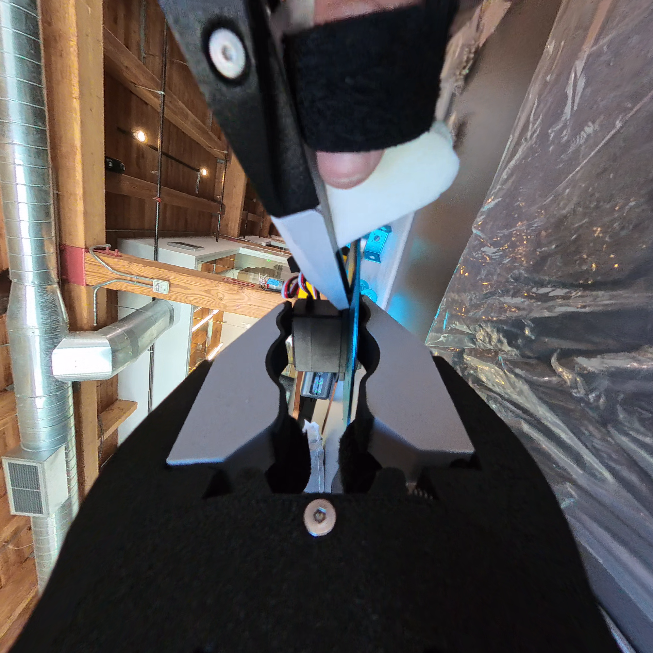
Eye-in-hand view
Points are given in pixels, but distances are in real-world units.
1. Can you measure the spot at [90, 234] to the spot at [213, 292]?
Around 1.151 metres.
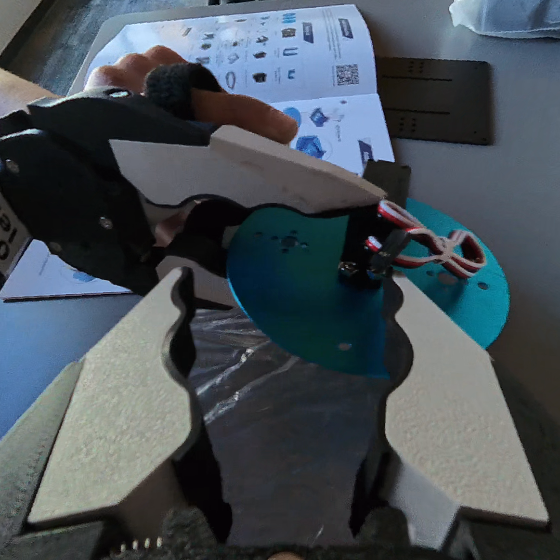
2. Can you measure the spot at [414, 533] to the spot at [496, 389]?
Around 0.034 metres.
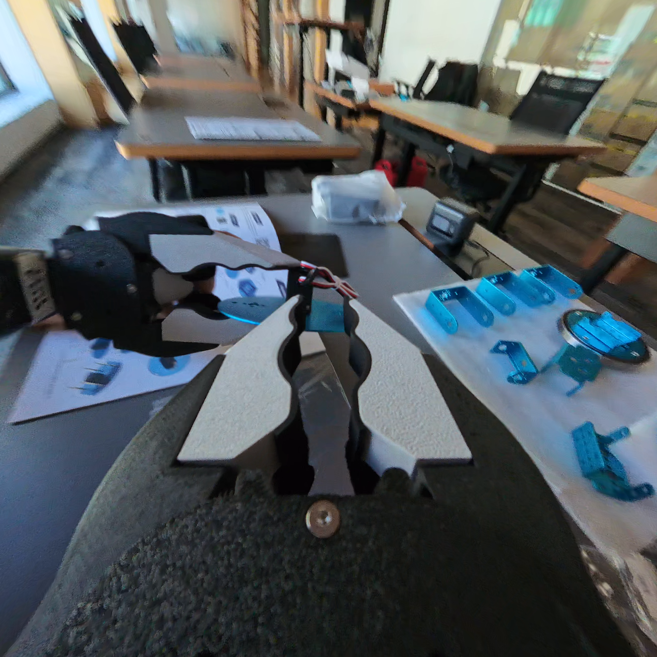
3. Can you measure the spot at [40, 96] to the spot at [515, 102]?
Around 5.729 metres.
